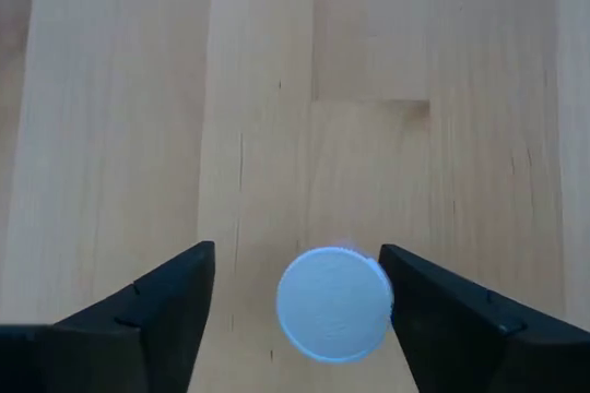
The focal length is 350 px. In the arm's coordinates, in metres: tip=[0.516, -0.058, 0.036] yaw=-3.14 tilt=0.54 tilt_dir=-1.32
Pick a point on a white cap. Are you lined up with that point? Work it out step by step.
White cap: pixel (334, 288)
Spot straight below the gripper: (299, 261)
Gap right in the image ≈ 0.010 m
Gap up in the image ≈ -0.006 m
Image right, in the arm's axes = (cos(yaw), sin(yaw)) = (cos(-3.14), sin(-3.14)) = (-1.000, -0.002)
Image up, in the arm's axes = (-sin(yaw), cos(yaw)) = (0.002, -1.000)
Move = gap right × image right + gap up × image up = 0.010 × (-1.000, -0.002) + (-0.006) × (0.002, -1.000) = (-0.010, 0.006) m
Target = tip + move = (0.516, -0.058) + (-0.010, 0.006) = (0.506, -0.052) m
Length of the move = √((-0.010)² + 0.006²) = 0.012 m
Lined up (within 0.02 m)? 0.012 < 0.02, so yes
